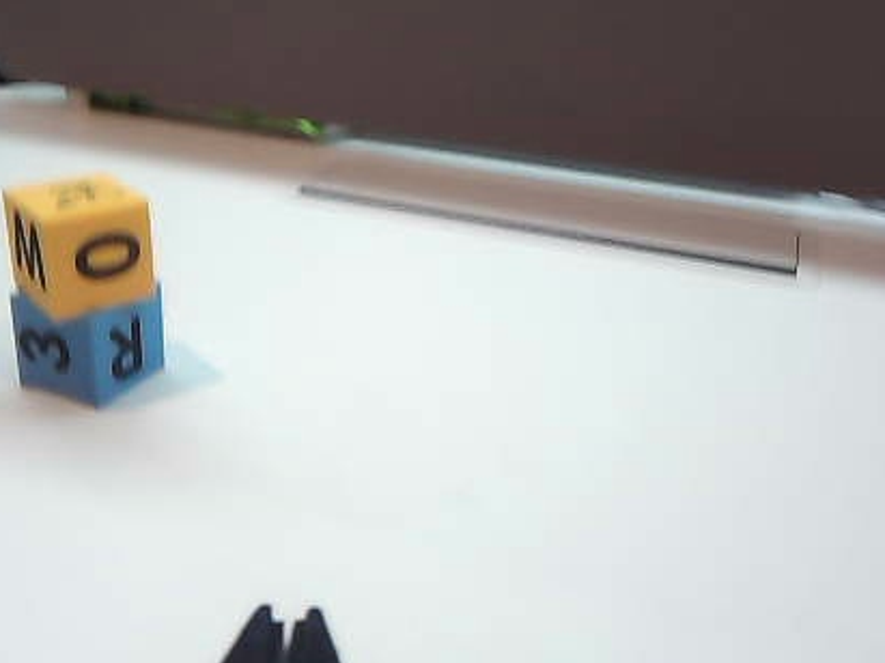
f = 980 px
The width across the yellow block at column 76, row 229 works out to 0.066m.
